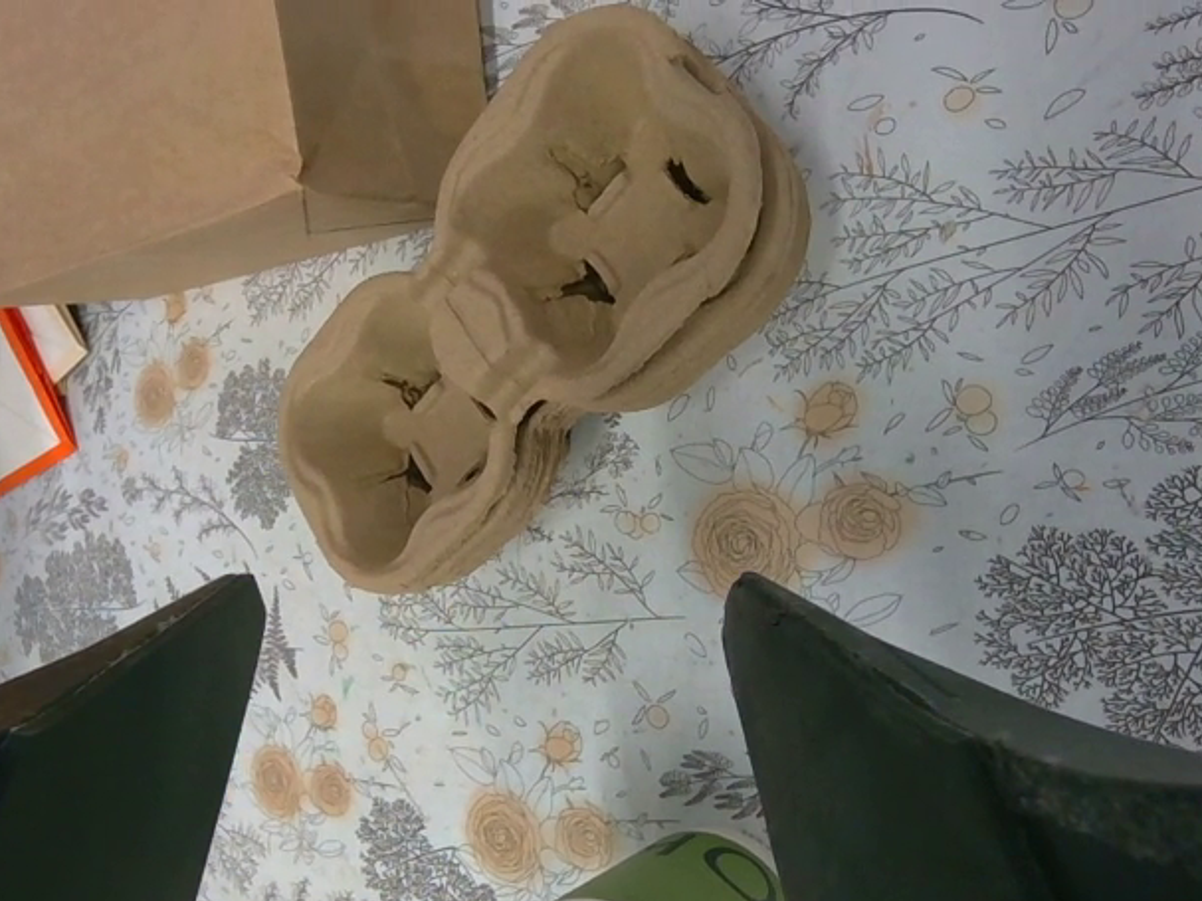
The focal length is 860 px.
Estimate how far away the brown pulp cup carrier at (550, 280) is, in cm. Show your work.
Real size ≈ 21.1 cm
Opposite edges: (309, 523), (737, 94)
Size in the image = sqrt((737 - 309)^2 + (523 - 94)^2) = 606 px
Distance from the camera = focal length * real size / size in the image = 860 * 21.1 / 606 = 29.9 cm
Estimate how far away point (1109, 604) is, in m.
0.253
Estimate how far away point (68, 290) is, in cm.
41.1
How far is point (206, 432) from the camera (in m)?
0.489
